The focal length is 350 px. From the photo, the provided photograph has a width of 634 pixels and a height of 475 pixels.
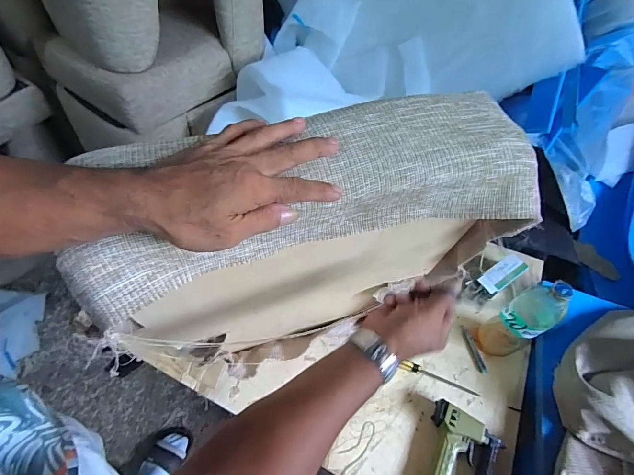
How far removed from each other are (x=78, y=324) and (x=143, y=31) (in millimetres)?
1034

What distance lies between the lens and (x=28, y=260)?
1331mm

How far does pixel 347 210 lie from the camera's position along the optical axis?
0.36 m

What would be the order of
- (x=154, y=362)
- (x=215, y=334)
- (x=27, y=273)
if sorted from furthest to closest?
(x=27, y=273)
(x=154, y=362)
(x=215, y=334)

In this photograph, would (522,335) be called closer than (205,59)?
Yes

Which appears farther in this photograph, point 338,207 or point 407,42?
point 407,42

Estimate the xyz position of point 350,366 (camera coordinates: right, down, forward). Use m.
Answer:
(0.035, 0.135, 0.365)

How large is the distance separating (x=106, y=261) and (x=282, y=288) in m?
0.26

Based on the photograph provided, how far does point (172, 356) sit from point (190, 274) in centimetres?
50.9

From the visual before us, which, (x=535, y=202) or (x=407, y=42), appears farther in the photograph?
(x=407, y=42)

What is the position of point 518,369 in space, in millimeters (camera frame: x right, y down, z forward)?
(449, 295, 780)

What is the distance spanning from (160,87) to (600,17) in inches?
48.74

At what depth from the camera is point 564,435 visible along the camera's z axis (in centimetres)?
66.9

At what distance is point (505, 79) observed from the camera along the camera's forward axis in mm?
1016

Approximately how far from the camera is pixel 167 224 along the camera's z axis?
0.26 metres

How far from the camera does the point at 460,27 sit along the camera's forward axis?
105.6cm

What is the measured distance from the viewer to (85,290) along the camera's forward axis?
11.30 inches

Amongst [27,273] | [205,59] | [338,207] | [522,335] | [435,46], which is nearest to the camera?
[338,207]

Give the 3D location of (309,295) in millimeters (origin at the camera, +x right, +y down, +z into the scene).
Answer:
(-12, 94, 568)

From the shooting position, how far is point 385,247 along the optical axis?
501 millimetres

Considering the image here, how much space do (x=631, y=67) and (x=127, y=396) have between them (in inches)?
71.48

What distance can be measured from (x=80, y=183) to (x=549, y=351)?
35.62 inches

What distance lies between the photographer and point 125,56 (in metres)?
0.84
